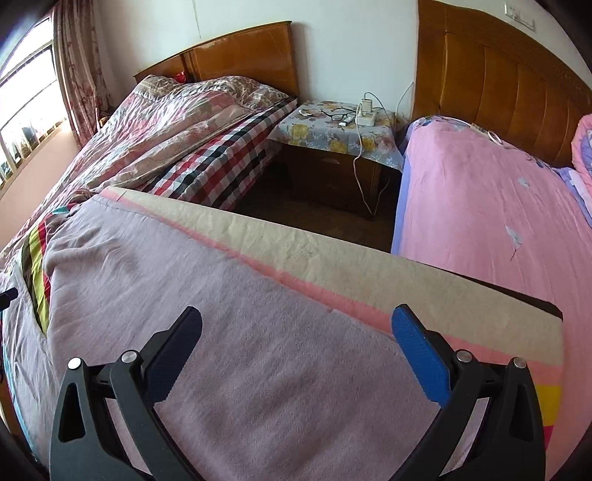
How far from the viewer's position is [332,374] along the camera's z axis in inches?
4.94

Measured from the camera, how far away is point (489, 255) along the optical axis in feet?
0.972

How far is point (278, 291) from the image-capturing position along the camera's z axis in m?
0.167

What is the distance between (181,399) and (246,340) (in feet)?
0.221

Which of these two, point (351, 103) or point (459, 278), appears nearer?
point (459, 278)

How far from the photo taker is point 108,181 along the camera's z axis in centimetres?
62.2

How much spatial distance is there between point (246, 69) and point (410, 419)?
1493mm

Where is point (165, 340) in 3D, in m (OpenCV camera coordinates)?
(-0.052, 0.038, 0.073)

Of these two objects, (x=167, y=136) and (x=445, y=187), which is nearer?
(x=445, y=187)

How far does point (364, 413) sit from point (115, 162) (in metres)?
1.083

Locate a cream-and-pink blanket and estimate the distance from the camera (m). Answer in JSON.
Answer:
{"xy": [333, 255], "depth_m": 0.192}

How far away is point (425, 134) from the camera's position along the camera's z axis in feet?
2.004

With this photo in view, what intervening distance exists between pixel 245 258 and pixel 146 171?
77.8 centimetres

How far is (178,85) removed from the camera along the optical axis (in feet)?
3.631

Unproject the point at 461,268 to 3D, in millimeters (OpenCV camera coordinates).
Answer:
(260, 38, 294)

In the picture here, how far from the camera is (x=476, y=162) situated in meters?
0.465

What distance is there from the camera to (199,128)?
0.826m
